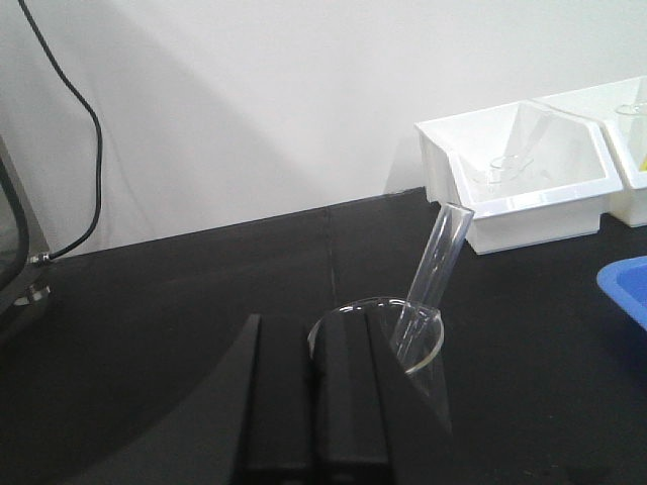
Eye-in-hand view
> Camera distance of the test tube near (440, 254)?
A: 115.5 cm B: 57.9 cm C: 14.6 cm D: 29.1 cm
D
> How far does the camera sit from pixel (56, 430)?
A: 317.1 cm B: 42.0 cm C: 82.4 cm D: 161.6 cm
B
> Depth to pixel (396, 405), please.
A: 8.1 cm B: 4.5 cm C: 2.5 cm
A
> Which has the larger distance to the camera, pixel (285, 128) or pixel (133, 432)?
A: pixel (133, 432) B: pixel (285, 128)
B
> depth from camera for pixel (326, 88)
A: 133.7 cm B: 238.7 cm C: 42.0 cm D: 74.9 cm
D
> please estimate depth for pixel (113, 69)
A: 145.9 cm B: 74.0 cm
B
